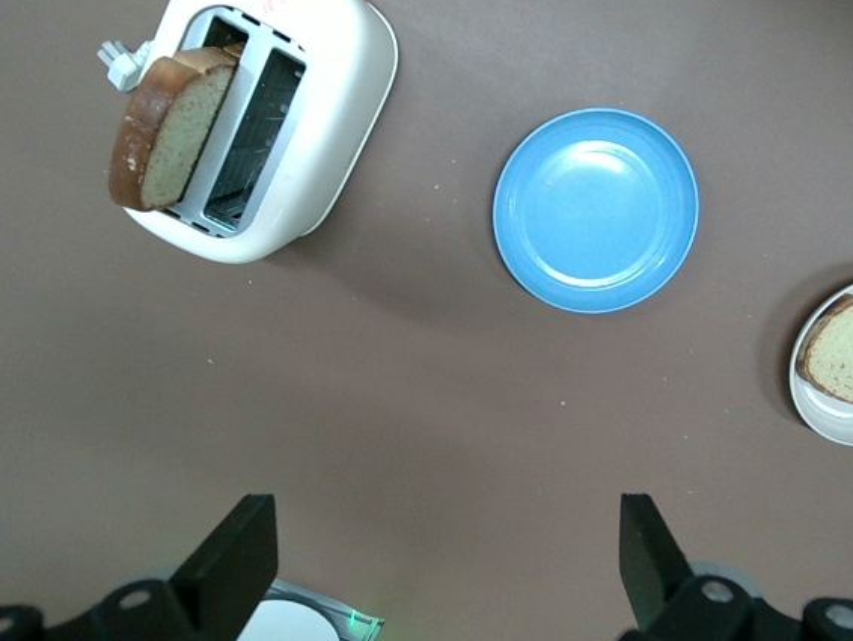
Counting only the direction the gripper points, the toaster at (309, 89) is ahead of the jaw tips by 0.244 m.
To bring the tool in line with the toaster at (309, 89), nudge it left.
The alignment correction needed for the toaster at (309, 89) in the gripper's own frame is 0.110 m to the left and 0.174 m up.
